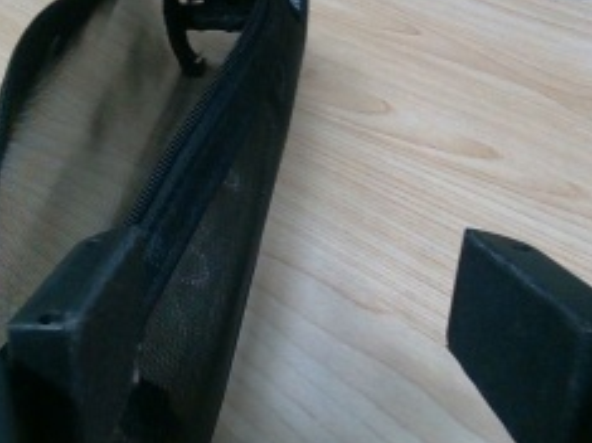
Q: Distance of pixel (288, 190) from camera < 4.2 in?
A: no
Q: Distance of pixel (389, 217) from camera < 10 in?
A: yes
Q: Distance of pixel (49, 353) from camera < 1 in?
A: no
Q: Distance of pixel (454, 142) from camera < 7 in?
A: no
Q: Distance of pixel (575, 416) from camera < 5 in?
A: yes
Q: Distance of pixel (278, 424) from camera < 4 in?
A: no
